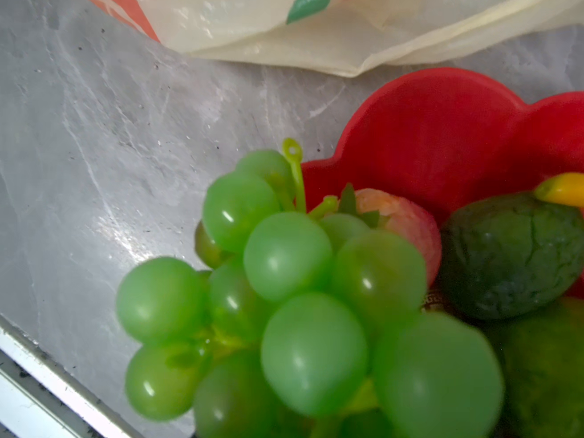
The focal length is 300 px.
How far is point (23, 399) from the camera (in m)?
0.170
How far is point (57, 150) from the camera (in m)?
0.169
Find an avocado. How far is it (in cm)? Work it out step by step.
Pixel: (514, 240)
Opposite edges: (505, 195), (522, 313)
Size in pixels = √((522 - 505)² + (313 - 195)²) = 119 px
Actual size ≈ 5.1 cm
Depth = focal length · actual size / size in pixels = 300 · 5.1 / 119 = 12.9 cm
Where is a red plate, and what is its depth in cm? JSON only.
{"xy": [443, 140], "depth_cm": 14.9}
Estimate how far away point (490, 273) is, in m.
0.130
